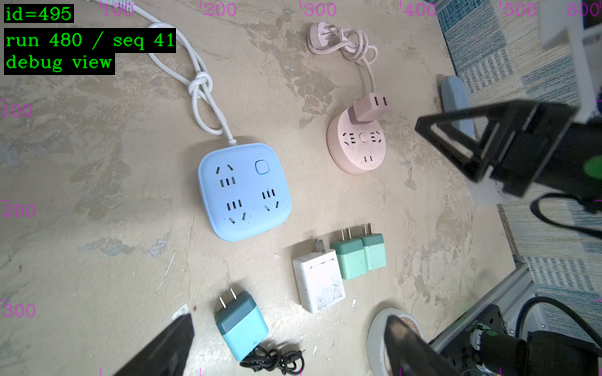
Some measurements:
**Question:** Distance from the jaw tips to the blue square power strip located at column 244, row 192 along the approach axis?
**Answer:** 14.7 cm.

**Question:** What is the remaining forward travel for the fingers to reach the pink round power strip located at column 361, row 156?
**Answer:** 24.8 cm.

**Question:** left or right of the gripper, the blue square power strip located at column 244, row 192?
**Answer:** Left.

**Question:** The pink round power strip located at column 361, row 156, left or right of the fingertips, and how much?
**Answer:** 11.7 cm right.

